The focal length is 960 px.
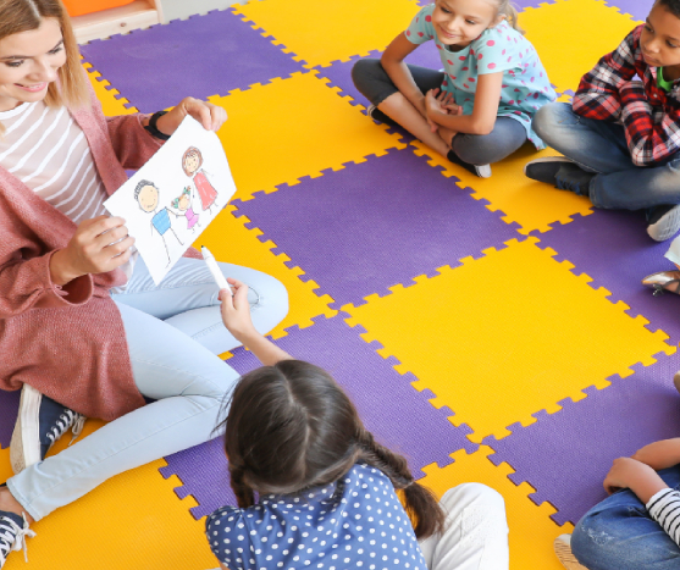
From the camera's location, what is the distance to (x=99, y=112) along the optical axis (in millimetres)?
2714

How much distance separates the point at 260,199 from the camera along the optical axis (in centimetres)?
352

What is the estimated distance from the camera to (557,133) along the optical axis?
11.3ft

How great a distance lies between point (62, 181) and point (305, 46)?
2007mm

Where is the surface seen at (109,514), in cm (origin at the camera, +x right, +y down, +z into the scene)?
(-59, 59, 252)

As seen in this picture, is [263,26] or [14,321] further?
[263,26]

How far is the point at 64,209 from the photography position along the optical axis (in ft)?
8.47

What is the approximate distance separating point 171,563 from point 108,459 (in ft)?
1.01

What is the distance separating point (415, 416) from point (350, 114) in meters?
1.62

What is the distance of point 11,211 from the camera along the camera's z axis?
94.3 inches

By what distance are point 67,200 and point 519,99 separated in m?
1.79

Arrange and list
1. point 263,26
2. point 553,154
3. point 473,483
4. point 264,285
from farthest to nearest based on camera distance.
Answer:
point 263,26 → point 553,154 → point 264,285 → point 473,483

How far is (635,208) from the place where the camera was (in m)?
3.29

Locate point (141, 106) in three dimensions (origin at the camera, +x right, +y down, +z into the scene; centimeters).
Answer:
(-81, -73, 400)

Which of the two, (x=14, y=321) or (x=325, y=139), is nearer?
(x=14, y=321)

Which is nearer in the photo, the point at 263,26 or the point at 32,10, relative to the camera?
the point at 32,10

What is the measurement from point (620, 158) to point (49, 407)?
6.79 ft

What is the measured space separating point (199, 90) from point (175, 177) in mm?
1785

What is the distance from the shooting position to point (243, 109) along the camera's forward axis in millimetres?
3947

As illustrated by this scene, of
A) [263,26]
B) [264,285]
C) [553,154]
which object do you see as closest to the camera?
[264,285]

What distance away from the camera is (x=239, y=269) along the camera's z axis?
2947mm

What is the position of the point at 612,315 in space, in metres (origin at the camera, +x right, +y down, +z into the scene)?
(0.86, 0.10, 2.98)

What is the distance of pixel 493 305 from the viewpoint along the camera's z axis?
120 inches
